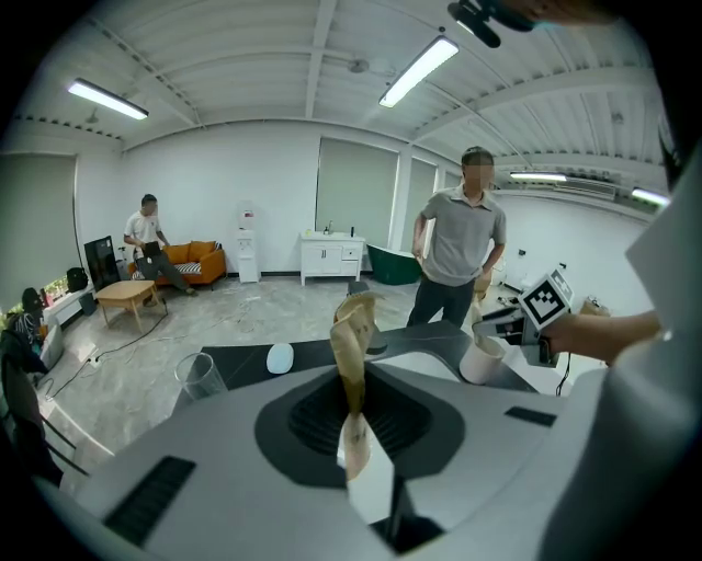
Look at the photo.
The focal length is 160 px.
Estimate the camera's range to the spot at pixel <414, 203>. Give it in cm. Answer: 311.7 cm
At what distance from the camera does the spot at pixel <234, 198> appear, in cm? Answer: 219.6 cm
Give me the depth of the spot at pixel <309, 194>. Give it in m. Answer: 2.558 m
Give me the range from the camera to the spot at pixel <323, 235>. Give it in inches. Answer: 105.7 in
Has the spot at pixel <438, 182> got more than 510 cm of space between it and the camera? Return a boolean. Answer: false
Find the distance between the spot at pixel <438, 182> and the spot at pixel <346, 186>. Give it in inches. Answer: 80.5 in
